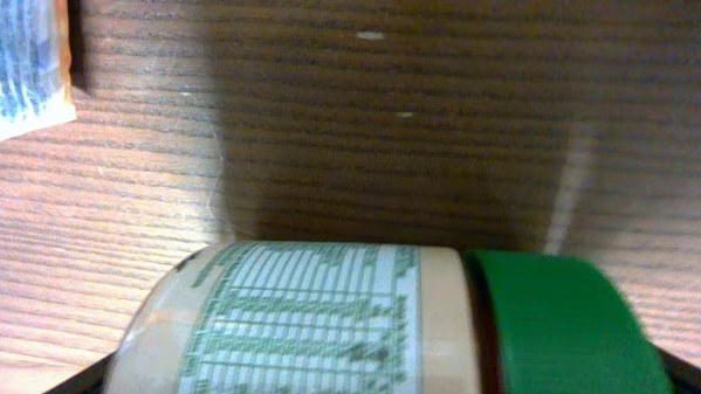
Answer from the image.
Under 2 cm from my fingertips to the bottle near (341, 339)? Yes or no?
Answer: no
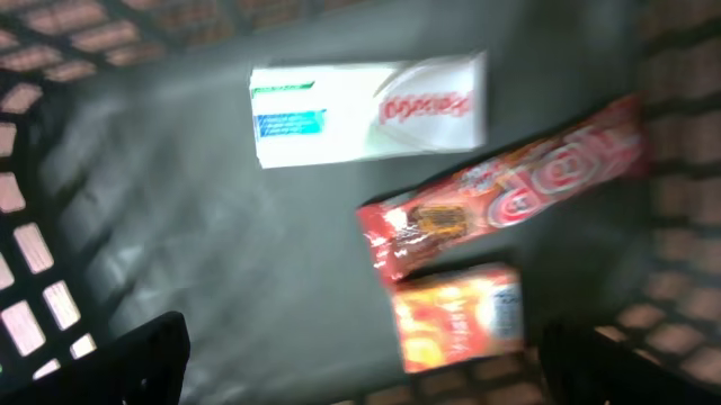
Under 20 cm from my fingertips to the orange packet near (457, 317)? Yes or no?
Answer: yes
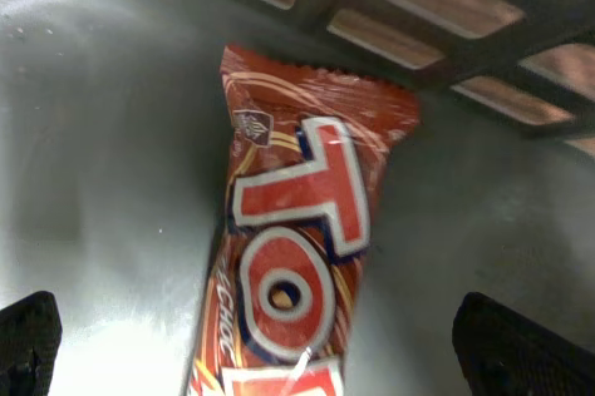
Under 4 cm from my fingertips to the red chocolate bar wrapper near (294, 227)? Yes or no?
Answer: yes
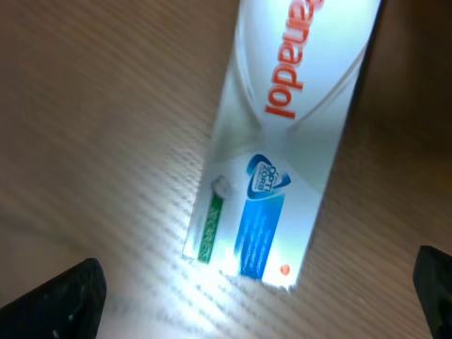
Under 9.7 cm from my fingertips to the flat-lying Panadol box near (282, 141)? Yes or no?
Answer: yes
